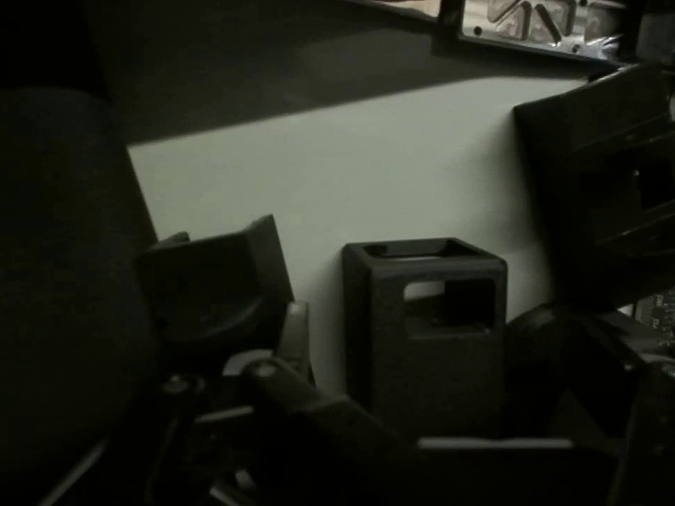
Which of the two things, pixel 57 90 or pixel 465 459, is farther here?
pixel 57 90

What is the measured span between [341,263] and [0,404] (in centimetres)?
12.0

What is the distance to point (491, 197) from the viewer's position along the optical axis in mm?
200

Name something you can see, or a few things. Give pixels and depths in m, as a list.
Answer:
- windowed block (433, 380): 0.160 m
- slotted block (602, 190): 0.172 m
- case (24, 338): 0.155 m
- small block (209, 289): 0.141 m

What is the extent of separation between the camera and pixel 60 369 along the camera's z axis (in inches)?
6.28

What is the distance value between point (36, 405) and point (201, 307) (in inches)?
2.66

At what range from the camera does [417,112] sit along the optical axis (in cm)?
19.0

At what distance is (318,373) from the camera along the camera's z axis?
0.204 meters

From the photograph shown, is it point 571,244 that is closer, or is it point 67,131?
point 67,131

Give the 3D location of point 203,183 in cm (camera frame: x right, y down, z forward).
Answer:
(-4.8, -2.5, 18.6)

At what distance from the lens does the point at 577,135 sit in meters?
0.169

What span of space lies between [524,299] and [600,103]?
80mm

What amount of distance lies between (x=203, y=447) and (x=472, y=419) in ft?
0.297

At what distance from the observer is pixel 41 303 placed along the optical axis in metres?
0.154

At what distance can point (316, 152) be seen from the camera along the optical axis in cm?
18.9

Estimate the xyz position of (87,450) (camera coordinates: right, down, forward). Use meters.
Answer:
(-0.080, 0.063, 0.165)

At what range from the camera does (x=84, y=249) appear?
15.5 cm
